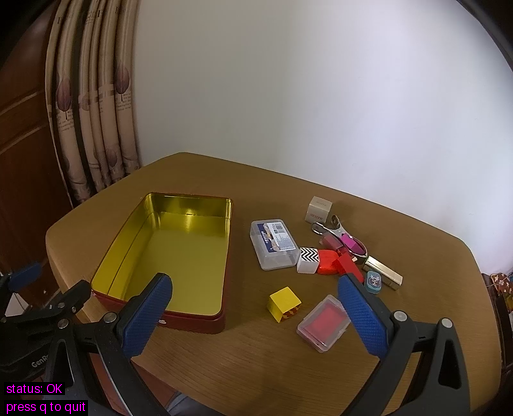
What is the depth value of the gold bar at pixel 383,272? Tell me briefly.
I'd estimate 11.0 in.

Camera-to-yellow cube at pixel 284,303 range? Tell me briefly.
8.5 in or so.

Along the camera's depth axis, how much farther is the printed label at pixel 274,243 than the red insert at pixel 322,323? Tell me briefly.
3.5 in more distance.

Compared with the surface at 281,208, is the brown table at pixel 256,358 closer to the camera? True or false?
true

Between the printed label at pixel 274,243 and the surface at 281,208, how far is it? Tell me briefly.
It's about 6.0 in.

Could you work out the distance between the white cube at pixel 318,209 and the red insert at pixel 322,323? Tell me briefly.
The distance is about 8.9 in.

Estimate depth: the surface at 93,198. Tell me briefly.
15.1 in, roughly.

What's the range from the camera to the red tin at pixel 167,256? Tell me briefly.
That's 11.4 in.

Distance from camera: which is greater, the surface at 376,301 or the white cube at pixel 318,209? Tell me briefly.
Probably the white cube at pixel 318,209.

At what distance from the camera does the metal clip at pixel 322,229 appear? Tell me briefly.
That's 14.3 in.

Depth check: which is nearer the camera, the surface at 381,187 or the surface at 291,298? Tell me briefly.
That's the surface at 291,298.

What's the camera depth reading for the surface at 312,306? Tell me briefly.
Roughly 9.6 in from the viewpoint.

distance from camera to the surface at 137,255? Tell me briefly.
Depth: 10.9 in.

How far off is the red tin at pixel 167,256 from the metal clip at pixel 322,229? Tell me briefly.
Close to 11.1 in.

